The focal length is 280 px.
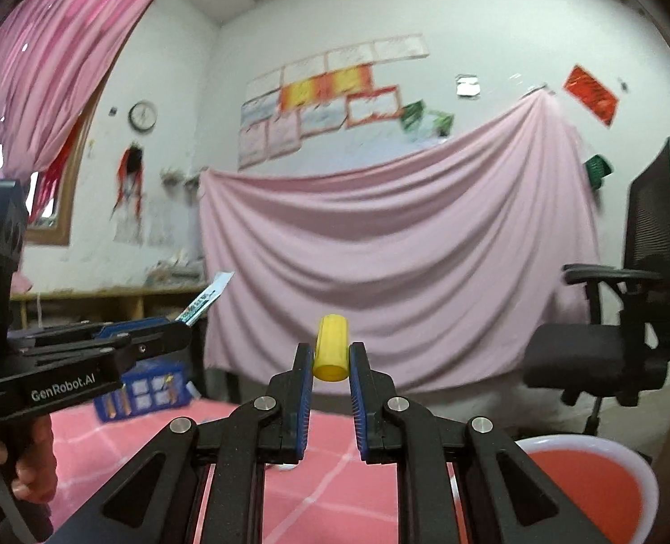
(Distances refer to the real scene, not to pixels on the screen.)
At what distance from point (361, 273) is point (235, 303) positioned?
62.0 centimetres

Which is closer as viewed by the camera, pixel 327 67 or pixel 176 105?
pixel 327 67

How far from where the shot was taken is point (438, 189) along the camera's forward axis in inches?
39.46

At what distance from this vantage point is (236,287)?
1259 millimetres

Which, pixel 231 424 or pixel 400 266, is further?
pixel 400 266

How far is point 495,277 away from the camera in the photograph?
35.95 inches

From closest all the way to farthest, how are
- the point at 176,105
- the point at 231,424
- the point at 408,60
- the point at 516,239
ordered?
the point at 231,424 → the point at 516,239 → the point at 408,60 → the point at 176,105

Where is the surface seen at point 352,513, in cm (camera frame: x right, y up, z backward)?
(1.8, -21.9, -17.9)

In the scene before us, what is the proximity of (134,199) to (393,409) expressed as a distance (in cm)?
159.3

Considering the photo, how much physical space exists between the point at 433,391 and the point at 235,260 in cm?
108.2

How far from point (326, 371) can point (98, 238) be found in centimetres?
143.4

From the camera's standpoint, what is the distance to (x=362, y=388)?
8.6 centimetres

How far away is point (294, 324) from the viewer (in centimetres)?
116.5

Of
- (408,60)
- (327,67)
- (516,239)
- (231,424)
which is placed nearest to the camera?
(231,424)

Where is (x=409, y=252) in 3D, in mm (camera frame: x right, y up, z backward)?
(286, 77, -1035)

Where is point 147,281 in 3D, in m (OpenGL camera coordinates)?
(-0.984, -0.043, -1.209)

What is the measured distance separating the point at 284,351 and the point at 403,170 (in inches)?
36.48

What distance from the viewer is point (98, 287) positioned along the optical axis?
0.953m

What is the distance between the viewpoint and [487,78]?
3.075ft

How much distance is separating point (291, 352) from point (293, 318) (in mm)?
155

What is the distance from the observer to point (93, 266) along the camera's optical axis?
3.057ft

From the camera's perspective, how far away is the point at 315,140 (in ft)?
4.089

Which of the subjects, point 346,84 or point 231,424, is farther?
point 346,84
